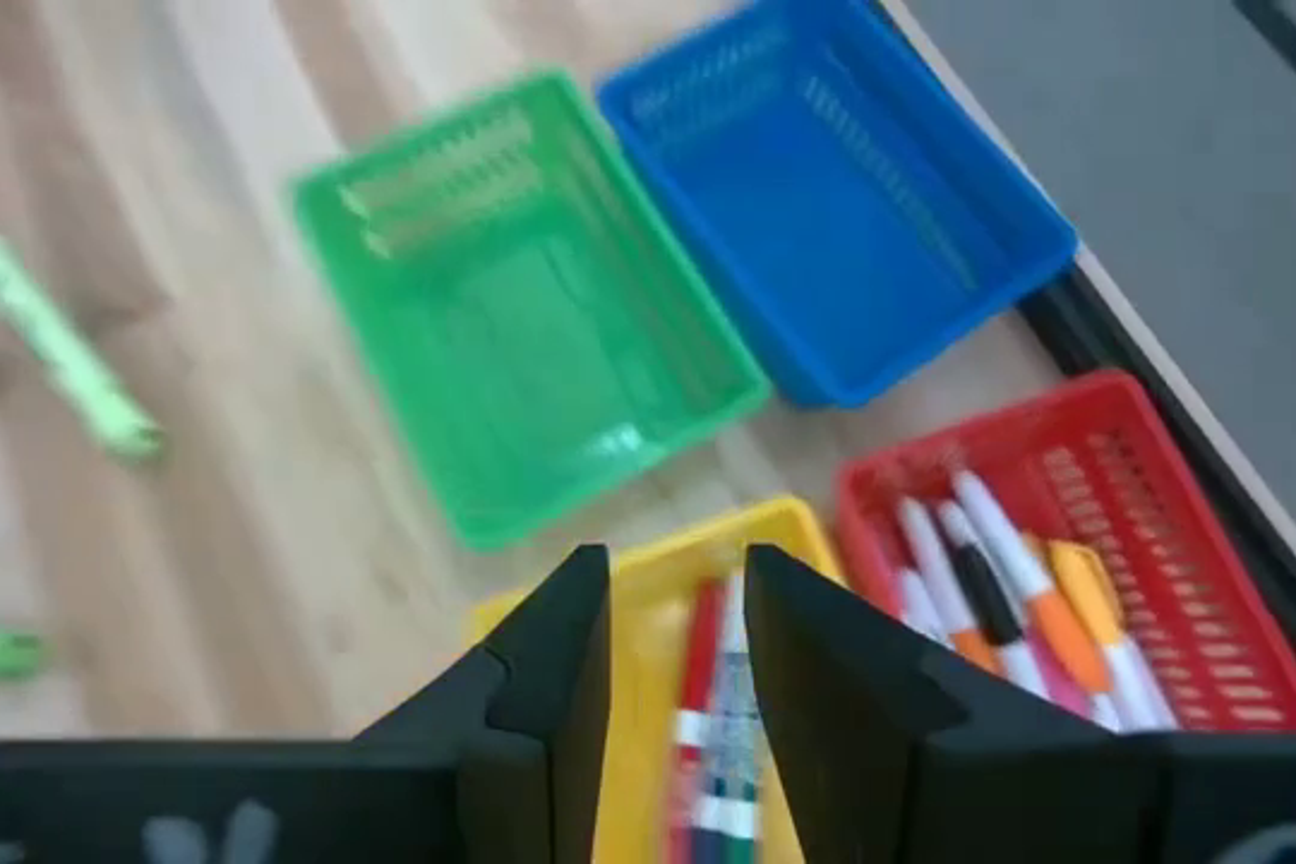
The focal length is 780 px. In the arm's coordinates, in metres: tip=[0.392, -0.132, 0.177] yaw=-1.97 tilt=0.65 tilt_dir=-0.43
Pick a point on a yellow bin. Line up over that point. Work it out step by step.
Yellow bin: at (661, 572)
Going straight down, the gripper lands at: (620, 632)
Gap right in the image ≈ 0.012 m
Gap up in the image ≈ 0.018 m
Image right, in the arm's axes = (cos(yaw), sin(yaw)) = (cos(-1.97), sin(-1.97)) = (-0.389, -0.921)
Image up, in the arm's axes = (-sin(yaw), cos(yaw)) = (0.921, -0.389)
Move = gap right × image right + gap up × image up = 0.012 × (-0.389, -0.921) + 0.018 × (0.921, -0.389) = (0.012, -0.018) m
New position = tip + move = (0.392, -0.132) + (0.012, -0.018) = (0.404, -0.150) m
Distance to move = √(0.012² + (-0.018)²) = 0.022 m
Lined up before moving (within 0.02 m)? 0.022 ≥ 0.02, so no
